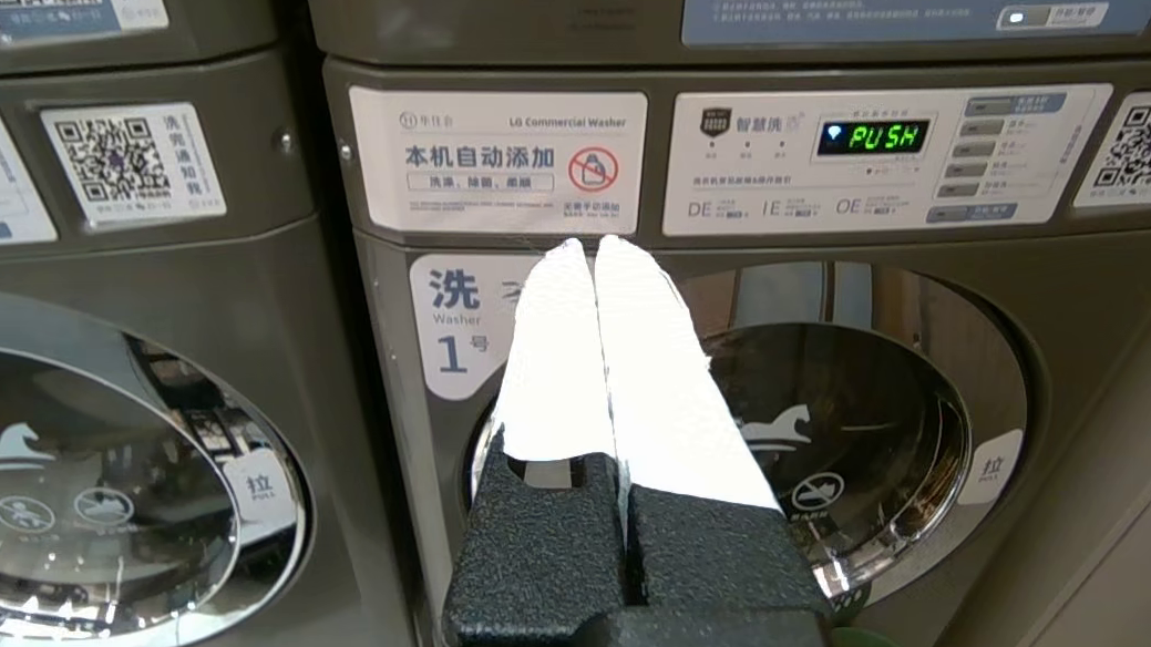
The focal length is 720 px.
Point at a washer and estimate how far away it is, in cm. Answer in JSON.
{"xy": [103, 509], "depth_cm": 69.6}
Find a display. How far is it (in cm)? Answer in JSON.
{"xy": [862, 135], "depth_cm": 45.6}
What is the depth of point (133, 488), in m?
0.69
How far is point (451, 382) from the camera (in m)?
0.59
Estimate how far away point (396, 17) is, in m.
0.42
